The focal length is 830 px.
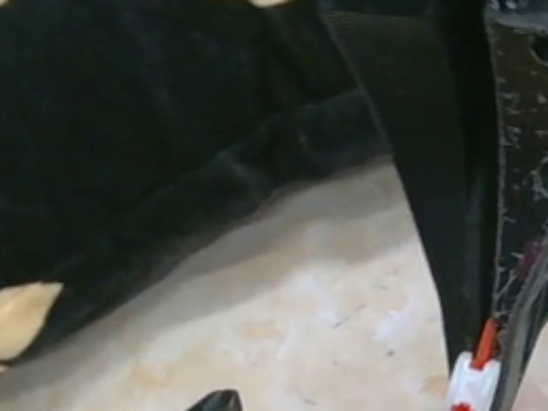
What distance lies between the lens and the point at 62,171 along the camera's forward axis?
47.7 centimetres

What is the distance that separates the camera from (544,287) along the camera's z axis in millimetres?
200

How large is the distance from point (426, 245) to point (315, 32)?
0.889 ft

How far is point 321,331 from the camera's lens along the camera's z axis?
49.8 centimetres

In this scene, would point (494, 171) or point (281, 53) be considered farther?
point (281, 53)

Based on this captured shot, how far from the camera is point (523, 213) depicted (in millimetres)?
164

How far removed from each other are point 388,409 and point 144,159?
0.19 metres

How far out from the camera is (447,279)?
0.18m

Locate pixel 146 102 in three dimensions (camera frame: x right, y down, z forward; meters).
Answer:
(-0.065, -0.053, 0.456)

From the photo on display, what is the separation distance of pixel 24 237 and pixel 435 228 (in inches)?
14.35

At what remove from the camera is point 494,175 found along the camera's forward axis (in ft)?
0.55

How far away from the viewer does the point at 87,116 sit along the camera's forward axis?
46.3 cm

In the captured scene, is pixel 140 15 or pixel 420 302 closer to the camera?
pixel 140 15

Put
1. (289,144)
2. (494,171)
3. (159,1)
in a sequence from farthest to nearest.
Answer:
(289,144) → (159,1) → (494,171)

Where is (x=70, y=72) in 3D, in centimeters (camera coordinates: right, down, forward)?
(-10.3, -6.7, 45.7)

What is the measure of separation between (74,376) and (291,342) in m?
0.17

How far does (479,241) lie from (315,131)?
28.8cm

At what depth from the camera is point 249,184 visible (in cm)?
48.0

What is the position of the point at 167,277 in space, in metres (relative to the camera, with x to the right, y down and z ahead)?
(-0.072, 0.051, 0.587)

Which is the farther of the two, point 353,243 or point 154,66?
point 353,243

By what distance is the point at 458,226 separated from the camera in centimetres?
17.4

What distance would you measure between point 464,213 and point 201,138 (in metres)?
0.31

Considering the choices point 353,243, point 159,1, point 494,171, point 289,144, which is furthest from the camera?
point 353,243
